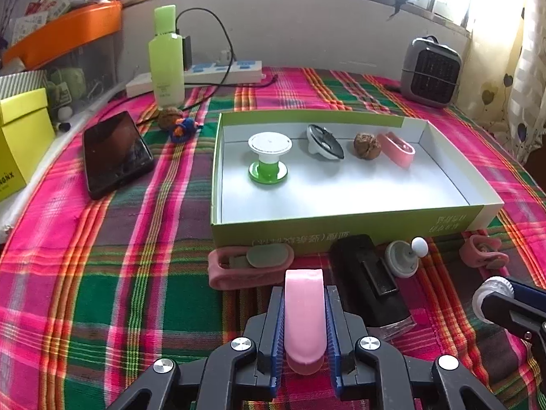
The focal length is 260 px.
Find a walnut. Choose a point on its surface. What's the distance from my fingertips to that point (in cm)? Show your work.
Where the fingertips would meet: at (303, 295), depth ≈ 13.1 cm
Walnut: at (364, 146), depth ≈ 23.3 cm
Ahead = object depth − fingertip depth = 23.3 − 13.1 = 10.2 cm
Right of the fingertips ≈ 5.9 cm
Down from the fingertips ≈ -11.4 cm
Total distance = √(ahead² + right² + down²) = √(10.2² + 5.9² + (-11.4)²) = 16.4 cm
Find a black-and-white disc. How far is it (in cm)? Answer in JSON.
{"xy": [324, 142], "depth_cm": 22.7}
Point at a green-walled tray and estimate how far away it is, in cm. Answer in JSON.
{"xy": [345, 225], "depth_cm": 14.9}
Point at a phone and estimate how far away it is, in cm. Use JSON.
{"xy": [114, 152], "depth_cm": 20.8}
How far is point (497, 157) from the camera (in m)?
0.332
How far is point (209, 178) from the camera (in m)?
0.207
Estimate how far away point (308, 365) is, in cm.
9.7
